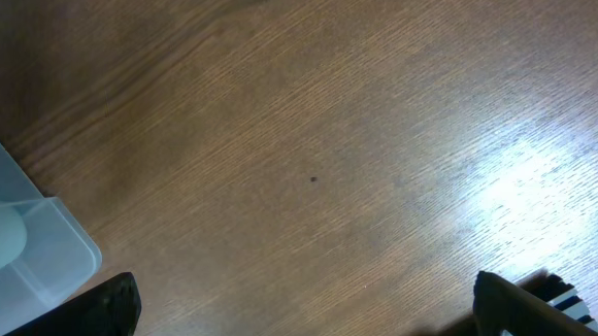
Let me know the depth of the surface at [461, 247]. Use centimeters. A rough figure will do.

28 centimeters

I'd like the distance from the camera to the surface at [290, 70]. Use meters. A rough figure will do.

0.27 meters

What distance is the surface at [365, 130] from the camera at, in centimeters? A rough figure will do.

27 centimeters

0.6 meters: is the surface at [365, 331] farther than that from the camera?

no

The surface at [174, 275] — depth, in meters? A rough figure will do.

0.29 meters

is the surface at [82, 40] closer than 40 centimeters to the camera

yes

